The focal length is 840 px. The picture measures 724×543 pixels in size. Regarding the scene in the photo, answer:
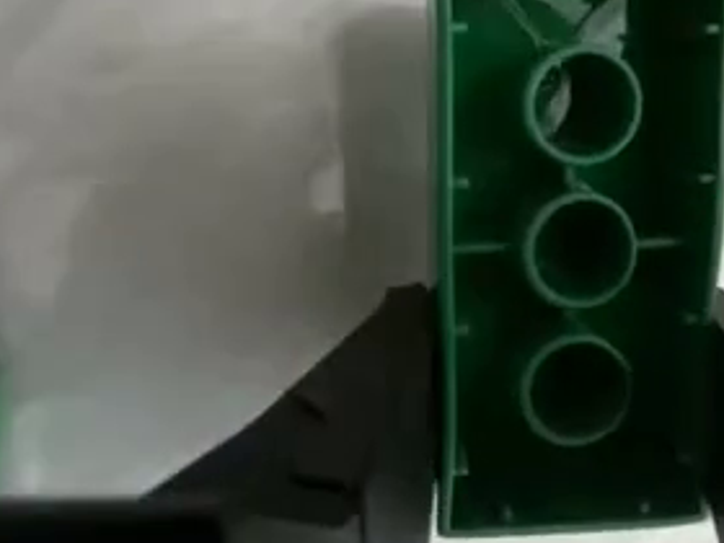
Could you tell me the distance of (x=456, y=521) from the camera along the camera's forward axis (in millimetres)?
91

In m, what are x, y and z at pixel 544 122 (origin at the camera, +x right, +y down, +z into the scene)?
(0.020, -0.016, 0.089)

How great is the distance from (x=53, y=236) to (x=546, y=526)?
0.069 metres

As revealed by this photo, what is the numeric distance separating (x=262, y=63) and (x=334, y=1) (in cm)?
1.3

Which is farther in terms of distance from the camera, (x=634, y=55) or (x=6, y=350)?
(x=6, y=350)

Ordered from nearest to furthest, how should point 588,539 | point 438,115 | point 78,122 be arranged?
point 438,115 < point 78,122 < point 588,539

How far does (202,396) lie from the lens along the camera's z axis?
4.60 inches

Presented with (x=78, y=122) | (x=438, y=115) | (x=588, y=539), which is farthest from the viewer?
(x=588, y=539)

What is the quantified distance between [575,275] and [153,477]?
0.063m

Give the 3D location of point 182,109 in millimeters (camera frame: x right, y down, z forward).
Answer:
(-23, -21, 111)

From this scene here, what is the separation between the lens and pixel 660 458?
0.094 m

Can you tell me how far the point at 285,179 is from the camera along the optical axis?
11.5cm

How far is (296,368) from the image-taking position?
0.119 m

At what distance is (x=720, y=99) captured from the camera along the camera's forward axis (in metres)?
0.082

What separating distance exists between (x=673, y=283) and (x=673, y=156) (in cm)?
1.4

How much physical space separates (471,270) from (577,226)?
1.3 centimetres

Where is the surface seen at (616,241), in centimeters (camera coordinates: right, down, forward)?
(2.7, -0.3, 8.6)

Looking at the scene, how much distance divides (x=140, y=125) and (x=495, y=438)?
0.193 feet

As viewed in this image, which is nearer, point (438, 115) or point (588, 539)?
point (438, 115)

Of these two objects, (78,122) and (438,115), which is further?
(78,122)

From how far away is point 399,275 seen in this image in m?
0.120

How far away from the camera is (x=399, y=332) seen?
0.303 feet

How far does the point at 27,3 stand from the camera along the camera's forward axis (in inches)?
4.15
